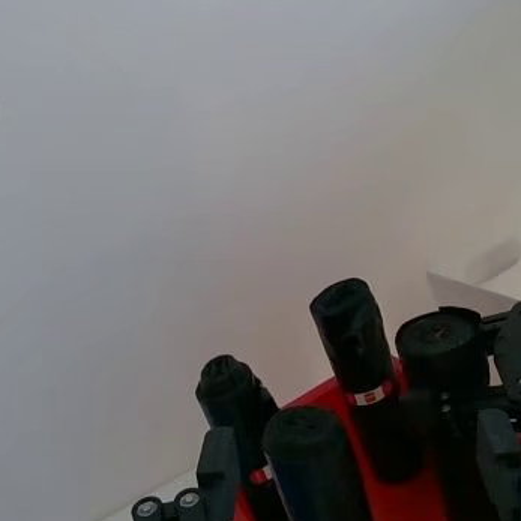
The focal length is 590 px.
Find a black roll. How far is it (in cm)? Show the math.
Position in the image: (308, 451)
Edge pixels: (284, 501), (359, 473)
Size in pixels = √((359 − 284)² + (501 − 473)²) = 80 px
Physical size ≈ 3.8 cm
Distance from the camera = focal length × physical size / size in pixels = 590 × 3.8 / 80 = 28.0 cm
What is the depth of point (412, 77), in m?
0.583
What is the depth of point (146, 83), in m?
0.464
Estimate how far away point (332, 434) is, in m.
0.273
